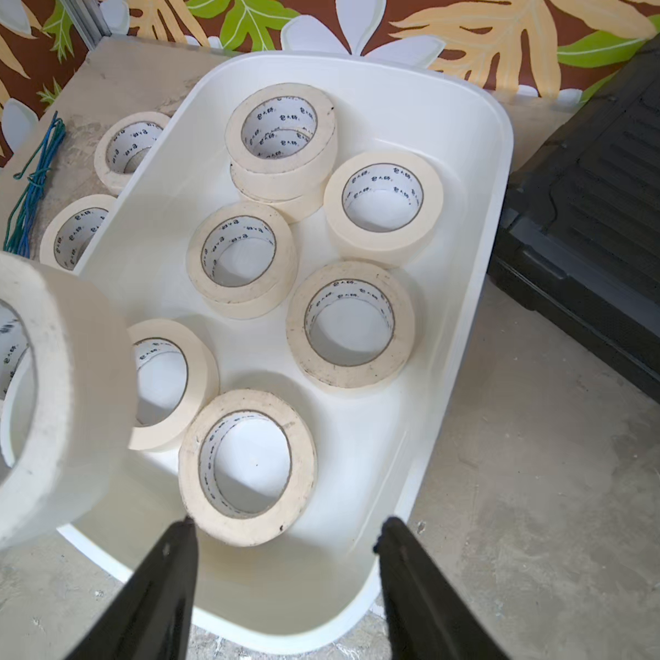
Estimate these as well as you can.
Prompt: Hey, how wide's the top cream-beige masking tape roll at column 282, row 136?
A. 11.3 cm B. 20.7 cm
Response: A

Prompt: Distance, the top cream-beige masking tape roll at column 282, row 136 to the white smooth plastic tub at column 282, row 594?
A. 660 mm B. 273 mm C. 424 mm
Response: C

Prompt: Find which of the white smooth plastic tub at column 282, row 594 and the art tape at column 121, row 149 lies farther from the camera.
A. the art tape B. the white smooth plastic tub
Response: A

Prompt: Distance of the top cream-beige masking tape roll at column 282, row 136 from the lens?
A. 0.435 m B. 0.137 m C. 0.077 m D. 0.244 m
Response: A

